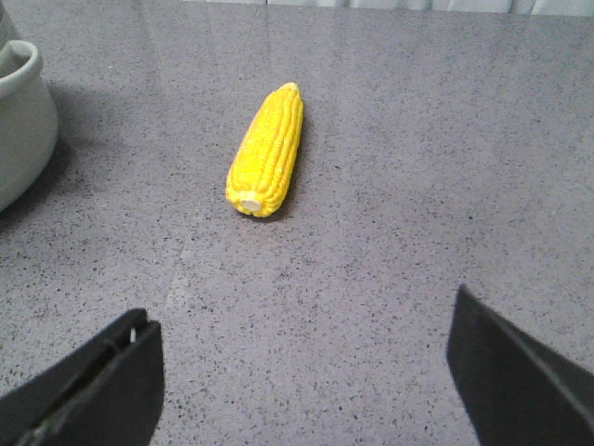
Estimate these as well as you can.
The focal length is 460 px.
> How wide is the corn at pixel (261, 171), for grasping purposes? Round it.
~2 in
